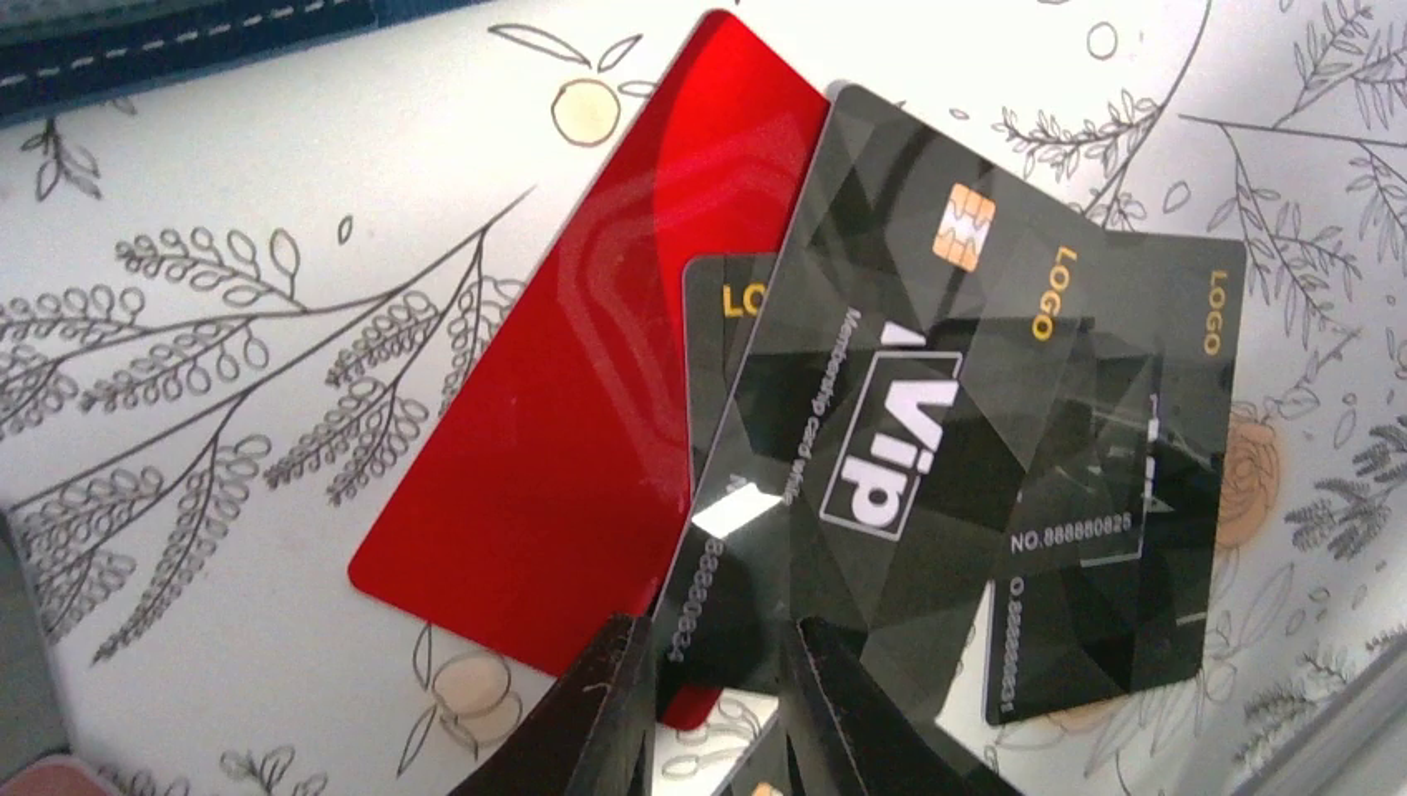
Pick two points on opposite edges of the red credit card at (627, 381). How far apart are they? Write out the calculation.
Physical size ≈ 8.5 cm
Edge pixels: (467, 635), (813, 89)
Apparent size = √((813 - 467)² + (635 - 89)²) = 646 px
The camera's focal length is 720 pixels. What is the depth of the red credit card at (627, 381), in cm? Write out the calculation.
Distance = focal length · physical size / apparent size = 720 · 8.5 / 646 = 9.5 cm
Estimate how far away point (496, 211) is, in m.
0.085
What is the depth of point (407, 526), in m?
0.086
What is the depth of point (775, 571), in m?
0.103
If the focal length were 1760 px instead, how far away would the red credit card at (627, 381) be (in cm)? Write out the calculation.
Distance = focal length · physical size / apparent size = 1760 · 8.5 / 646 = 23.2 cm
